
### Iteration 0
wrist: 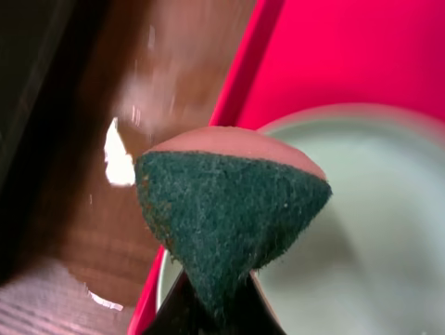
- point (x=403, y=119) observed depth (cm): 17
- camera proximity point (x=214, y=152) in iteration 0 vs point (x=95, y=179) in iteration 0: point (x=214, y=152) in iteration 0

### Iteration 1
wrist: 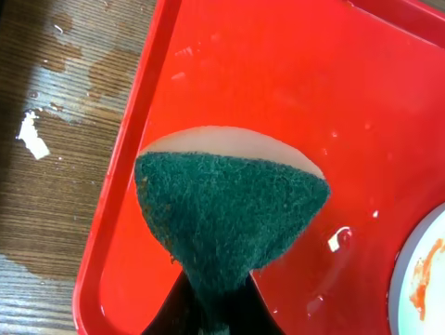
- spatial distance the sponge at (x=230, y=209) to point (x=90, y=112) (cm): 15
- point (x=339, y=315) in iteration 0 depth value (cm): 16
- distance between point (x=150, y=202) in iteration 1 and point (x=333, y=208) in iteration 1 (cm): 19
